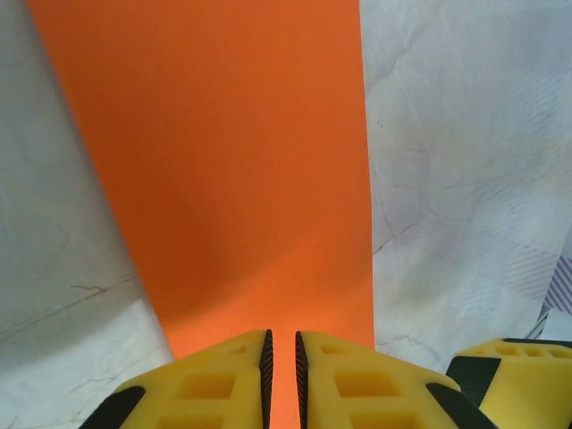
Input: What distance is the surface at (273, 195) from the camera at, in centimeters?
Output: 11.8 centimeters
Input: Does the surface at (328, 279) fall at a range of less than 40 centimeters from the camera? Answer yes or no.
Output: yes
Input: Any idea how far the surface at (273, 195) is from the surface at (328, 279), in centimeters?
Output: 5.4 centimeters
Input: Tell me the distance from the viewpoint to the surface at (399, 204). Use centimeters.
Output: 17.3 centimeters
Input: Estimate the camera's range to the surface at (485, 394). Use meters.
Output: 0.172 meters
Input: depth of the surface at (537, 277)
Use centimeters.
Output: 43.8 centimeters
